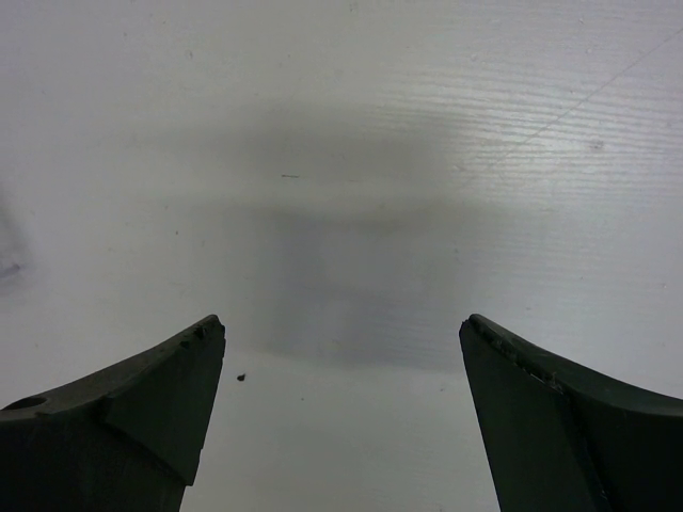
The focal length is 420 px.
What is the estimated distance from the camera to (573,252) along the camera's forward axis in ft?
0.669

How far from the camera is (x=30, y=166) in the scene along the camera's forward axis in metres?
0.249

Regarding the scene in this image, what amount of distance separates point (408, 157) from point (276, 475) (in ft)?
0.712

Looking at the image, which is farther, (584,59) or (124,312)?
(124,312)

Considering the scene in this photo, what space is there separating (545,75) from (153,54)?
195 millimetres

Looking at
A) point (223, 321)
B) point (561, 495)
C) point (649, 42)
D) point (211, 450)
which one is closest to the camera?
point (561, 495)

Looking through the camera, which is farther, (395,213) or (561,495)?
(395,213)

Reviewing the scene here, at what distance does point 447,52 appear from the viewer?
19.2 centimetres

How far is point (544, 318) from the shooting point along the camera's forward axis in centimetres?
21.5

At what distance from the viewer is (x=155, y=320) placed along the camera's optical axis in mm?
260

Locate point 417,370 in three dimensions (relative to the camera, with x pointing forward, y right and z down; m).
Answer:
(0.235, 0.040, 0.063)

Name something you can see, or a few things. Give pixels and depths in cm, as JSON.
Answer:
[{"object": "bare white table", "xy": [352, 96], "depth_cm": 20.5}]

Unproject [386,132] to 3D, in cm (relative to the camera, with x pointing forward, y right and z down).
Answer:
(20.6, 2.0, -6.2)

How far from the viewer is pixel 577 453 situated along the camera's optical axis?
7.5 centimetres

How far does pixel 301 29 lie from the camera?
20.1 cm

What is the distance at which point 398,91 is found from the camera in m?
0.200

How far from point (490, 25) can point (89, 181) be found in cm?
23.1

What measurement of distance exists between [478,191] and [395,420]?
139 millimetres
